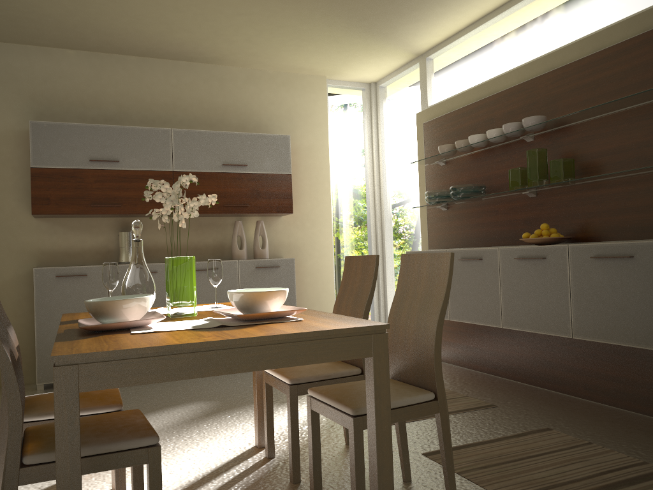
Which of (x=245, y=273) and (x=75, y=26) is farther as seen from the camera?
(x=245, y=273)

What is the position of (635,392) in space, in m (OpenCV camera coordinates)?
(1.87, 0.89, 3.42)

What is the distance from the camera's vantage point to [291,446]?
8.37 feet

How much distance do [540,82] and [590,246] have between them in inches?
55.1

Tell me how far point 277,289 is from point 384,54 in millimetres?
4027

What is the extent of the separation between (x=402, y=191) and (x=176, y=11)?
2860 mm

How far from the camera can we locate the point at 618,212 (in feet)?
11.5

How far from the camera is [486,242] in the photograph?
462cm

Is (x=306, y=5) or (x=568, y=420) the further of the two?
(x=306, y=5)

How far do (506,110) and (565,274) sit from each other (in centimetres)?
153

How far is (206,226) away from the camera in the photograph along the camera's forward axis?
562 centimetres

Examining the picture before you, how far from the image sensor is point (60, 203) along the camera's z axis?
478 centimetres

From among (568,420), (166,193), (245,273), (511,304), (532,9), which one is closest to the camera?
(166,193)

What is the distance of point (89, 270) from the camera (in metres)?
4.86

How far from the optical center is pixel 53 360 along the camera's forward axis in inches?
57.1

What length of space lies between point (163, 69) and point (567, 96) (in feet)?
12.1

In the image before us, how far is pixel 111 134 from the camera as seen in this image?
496 centimetres

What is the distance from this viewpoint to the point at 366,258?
2.87m

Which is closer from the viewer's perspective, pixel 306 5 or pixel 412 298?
pixel 412 298

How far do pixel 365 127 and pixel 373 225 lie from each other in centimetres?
114

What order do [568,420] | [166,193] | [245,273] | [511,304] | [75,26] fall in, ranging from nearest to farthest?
1. [166,193]
2. [568,420]
3. [511,304]
4. [75,26]
5. [245,273]

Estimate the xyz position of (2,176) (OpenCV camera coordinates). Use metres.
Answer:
(-2.81, -0.60, 4.92)

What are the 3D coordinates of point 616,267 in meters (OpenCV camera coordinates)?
(1.60, 0.12, 3.12)
